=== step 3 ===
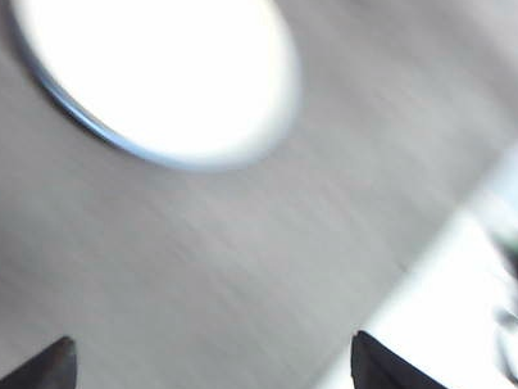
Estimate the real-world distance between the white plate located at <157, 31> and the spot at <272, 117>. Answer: Roughly 11 centimetres.
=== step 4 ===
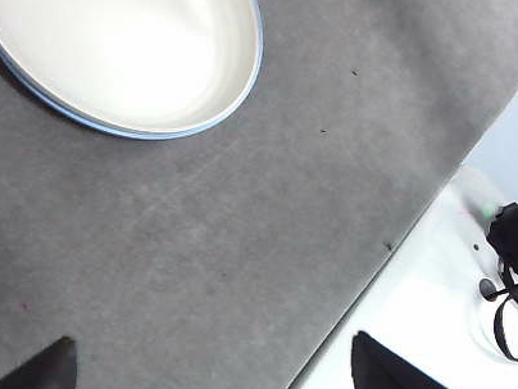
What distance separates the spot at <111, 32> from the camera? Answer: Roughly 41 centimetres.
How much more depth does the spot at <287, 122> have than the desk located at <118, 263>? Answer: Roughly 12 centimetres.
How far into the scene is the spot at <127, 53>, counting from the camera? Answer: Roughly 41 centimetres.
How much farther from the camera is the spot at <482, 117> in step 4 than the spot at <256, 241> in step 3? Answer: 19 centimetres.
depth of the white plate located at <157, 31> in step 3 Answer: Roughly 43 centimetres.
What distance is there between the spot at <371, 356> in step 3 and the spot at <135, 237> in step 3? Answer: Roughly 28 centimetres.
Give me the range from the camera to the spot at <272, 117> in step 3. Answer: Roughly 46 centimetres.
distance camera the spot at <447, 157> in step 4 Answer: Roughly 56 centimetres.
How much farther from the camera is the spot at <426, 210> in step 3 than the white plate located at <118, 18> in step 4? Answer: 10 centimetres.
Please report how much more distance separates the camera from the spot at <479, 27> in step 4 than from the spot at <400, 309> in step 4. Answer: Roughly 22 centimetres.
